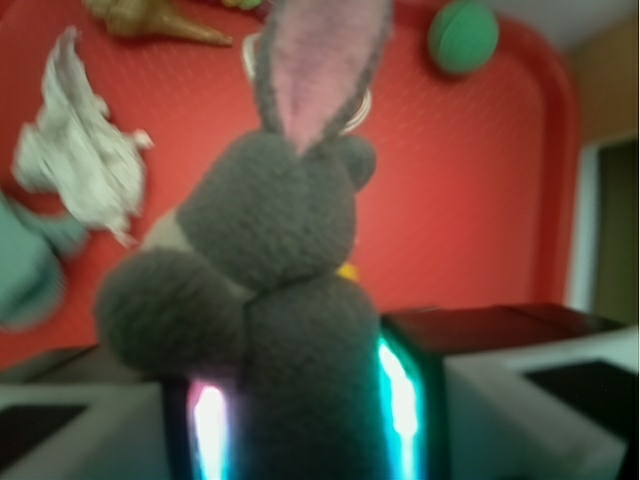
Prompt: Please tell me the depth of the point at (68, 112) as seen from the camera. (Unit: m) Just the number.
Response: 0.166

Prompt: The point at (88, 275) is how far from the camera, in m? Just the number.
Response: 0.188

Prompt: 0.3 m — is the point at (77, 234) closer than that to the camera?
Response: yep

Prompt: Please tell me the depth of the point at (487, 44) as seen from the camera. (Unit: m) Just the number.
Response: 0.182

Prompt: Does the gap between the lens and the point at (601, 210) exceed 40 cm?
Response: nope

